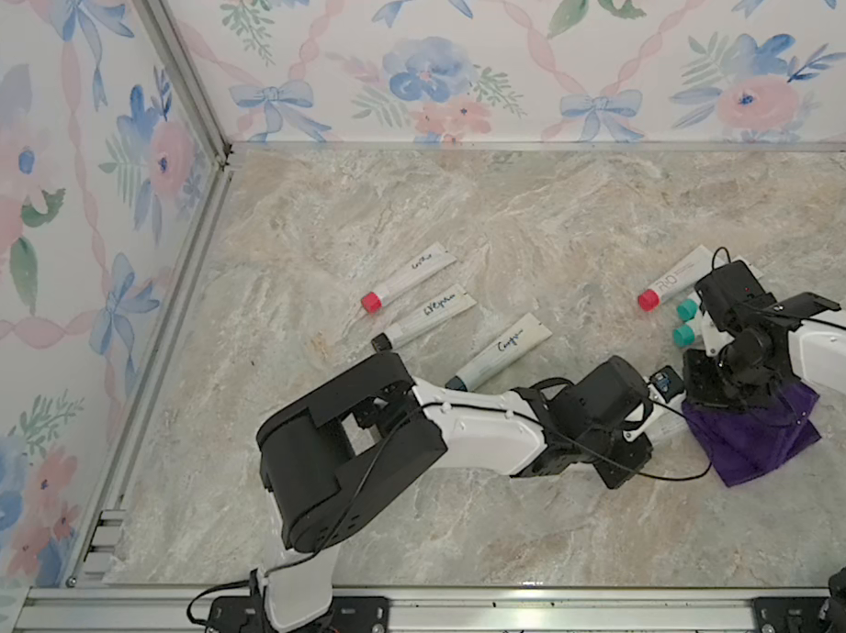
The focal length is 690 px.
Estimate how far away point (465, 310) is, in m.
1.017
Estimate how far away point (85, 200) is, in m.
0.883
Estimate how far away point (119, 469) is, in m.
0.907
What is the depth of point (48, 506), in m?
0.814
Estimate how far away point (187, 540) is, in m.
0.822
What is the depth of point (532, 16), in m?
1.063
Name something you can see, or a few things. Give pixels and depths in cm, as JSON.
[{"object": "white tube", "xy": [528, 334], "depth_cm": 98.9}, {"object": "white tube dark cap", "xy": [445, 306], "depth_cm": 101.3}]
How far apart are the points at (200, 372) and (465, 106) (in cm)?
59.6
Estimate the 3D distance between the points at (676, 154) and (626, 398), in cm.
62.5
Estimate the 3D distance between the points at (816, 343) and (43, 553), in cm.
89.3
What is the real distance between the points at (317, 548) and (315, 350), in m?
0.504
